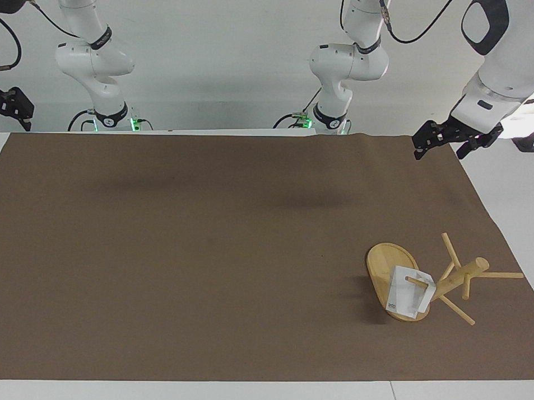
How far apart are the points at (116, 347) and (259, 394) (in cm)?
34.8
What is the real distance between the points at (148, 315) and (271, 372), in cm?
32.4
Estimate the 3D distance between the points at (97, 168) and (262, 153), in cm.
56.2
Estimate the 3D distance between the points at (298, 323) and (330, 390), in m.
0.16
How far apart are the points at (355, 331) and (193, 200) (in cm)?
57.6
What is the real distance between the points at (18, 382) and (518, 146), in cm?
172.5
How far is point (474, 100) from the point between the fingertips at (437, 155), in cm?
20.7
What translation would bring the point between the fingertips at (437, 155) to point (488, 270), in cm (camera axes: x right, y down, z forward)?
2.7, 22.8, -10.5
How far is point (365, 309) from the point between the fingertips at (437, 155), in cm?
41.0
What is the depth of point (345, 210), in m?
1.06
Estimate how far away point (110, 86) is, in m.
1.20
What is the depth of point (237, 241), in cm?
99.4
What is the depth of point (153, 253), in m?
0.96
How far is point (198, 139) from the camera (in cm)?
123.5
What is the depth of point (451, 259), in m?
0.69
